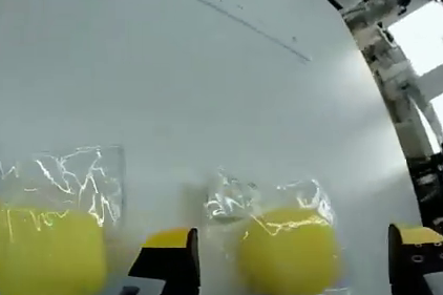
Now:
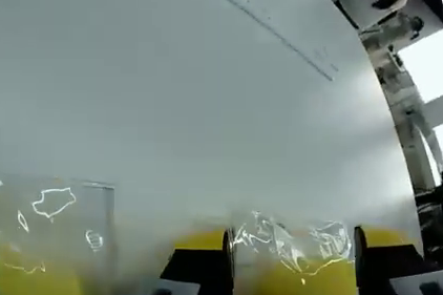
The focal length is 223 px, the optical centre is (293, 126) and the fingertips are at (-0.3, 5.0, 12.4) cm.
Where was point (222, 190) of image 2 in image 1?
[213, 158]
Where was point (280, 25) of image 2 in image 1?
[257, 18]
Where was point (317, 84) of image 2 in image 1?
[300, 70]
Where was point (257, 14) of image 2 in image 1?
[233, 11]
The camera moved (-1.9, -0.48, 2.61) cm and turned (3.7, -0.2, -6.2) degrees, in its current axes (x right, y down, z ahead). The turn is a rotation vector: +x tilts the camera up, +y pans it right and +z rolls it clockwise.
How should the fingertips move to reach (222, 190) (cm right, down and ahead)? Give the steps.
In image 1: (213, 158)
Lens distortion: too large to triangulate
Estimated depth ≈ 13.3 cm
Right of the camera ≈ -4.6 cm
Down from the camera ≈ 4.1 cm
Offset = (right, down, depth) − fingertips = (-4.6, 4.1, 13.3) − (-0.3, 5.0, 12.4) = (-4.3, -0.9, 0.9) cm
Between the fingers? maybe
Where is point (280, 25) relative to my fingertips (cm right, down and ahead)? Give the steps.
In image 1: (257, 18)
Lens distortion: too large to triangulate
Estimated depth ≈ 30.5 cm
Right of the camera ≈ -1.8 cm
Down from the camera ≈ -14.8 cm
Offset = (right, down, depth) − fingertips = (-1.8, -14.8, 30.5) − (-0.3, 5.0, 12.4) = (-1.5, -19.8, 18.1) cm
Between the fingers? no
